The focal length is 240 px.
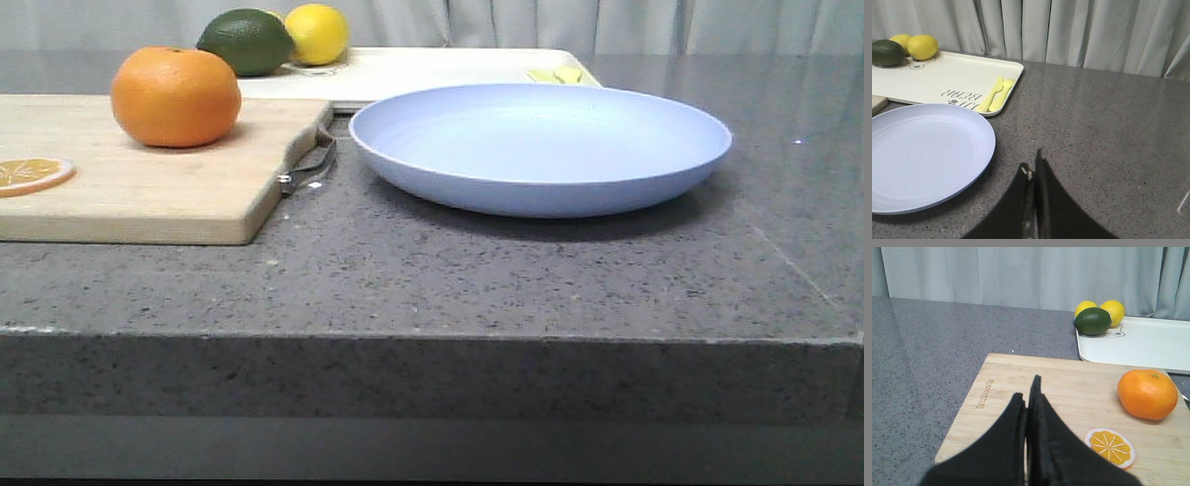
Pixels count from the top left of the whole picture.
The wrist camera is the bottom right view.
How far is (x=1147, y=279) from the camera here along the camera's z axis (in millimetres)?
683

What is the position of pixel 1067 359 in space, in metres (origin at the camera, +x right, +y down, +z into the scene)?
(0.075, 0.008, 0.498)

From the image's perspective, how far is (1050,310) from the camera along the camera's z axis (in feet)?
2.465

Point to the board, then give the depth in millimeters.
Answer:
(1021,387), 385 millimeters

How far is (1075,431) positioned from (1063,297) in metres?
0.506

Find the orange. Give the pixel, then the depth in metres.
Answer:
[1147, 393], 0.312 metres

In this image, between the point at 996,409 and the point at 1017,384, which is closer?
the point at 996,409

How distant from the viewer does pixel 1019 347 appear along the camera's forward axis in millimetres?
535

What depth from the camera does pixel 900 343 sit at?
0.530 metres

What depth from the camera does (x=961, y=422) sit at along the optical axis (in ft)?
1.037

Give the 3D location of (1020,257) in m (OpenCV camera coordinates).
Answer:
(-0.030, -0.275, 0.687)

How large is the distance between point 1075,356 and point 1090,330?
0.096 metres

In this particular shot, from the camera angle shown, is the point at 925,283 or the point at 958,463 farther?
the point at 925,283

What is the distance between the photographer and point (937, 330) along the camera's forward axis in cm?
59.6

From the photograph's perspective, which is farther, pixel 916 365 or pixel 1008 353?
pixel 1008 353

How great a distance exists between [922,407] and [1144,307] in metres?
0.651

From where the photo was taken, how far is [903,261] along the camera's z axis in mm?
726

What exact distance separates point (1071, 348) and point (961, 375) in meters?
0.242

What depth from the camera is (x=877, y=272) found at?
0.753 metres
